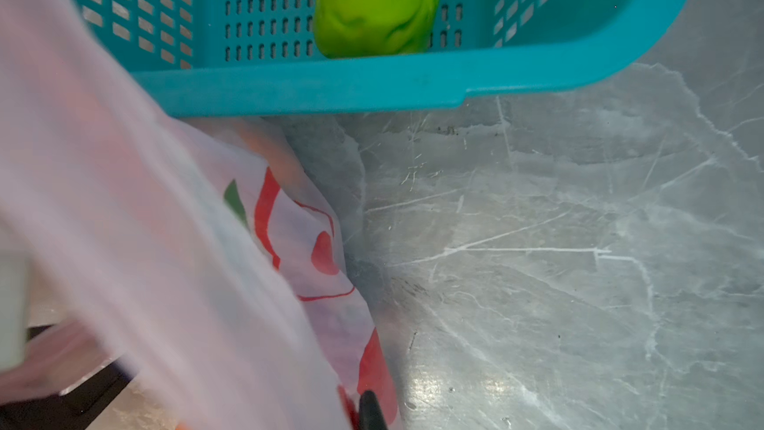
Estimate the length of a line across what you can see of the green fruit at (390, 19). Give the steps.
Physical span ≈ 6.1 cm
Endpoints: (314, 19), (434, 19)
Span in pixels = 434 - 314 = 120 px
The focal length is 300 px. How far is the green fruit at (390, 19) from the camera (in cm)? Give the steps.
Depth = focal length · physical span / span in pixels = 300 · 6.1 / 120 = 15.2 cm
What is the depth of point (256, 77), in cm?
10.9
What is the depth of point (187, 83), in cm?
11.4
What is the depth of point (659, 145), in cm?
17.8
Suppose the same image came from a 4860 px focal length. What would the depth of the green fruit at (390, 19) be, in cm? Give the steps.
Depth = focal length · physical span / span in pixels = 4860 · 6.1 / 120 = 247.1 cm
